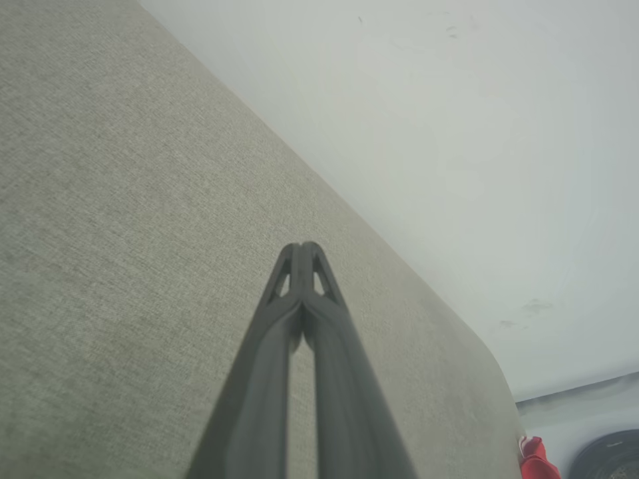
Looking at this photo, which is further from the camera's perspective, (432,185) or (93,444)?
(432,185)

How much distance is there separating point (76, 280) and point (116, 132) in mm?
116

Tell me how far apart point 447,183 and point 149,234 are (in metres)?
0.596

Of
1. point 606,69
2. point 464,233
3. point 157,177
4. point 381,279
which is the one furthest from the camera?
point 464,233

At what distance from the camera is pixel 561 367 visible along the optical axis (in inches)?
41.52

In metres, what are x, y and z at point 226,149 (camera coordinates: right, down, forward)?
(-0.090, -0.088, 0.314)

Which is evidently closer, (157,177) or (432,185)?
(157,177)

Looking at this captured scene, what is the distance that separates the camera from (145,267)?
19.0cm

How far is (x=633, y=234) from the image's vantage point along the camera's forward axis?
715 millimetres

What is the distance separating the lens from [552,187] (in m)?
0.654

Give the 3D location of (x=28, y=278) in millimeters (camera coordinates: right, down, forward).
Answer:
(-134, 18, 146)

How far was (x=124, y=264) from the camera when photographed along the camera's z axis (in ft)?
0.597

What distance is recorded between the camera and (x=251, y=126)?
39.1cm

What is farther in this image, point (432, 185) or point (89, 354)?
point (432, 185)

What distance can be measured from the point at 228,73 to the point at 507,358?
1.110 metres

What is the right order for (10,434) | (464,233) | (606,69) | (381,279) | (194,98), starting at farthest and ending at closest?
(464,233), (606,69), (381,279), (194,98), (10,434)

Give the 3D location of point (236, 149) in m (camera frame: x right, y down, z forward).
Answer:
(-0.084, -0.092, 0.328)

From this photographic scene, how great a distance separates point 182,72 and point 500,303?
89.9 centimetres

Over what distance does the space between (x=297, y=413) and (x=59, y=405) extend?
0.138 metres

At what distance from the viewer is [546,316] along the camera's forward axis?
898mm

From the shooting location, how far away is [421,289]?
0.531m

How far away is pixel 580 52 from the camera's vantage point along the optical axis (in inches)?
19.77
